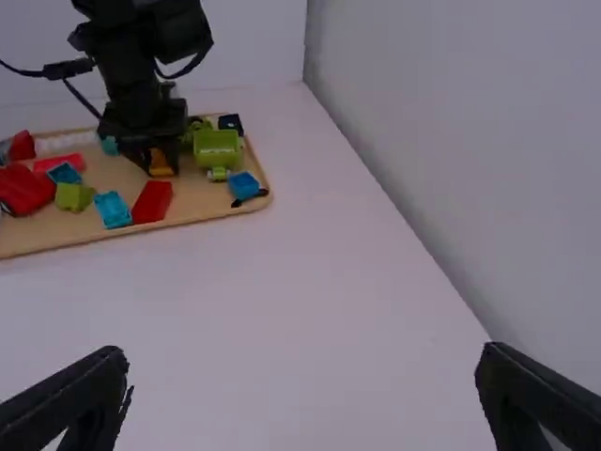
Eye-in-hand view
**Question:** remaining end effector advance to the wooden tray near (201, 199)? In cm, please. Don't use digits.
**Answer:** Forty centimetres

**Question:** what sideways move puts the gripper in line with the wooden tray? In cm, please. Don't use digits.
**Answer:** Fourteen centimetres to the left

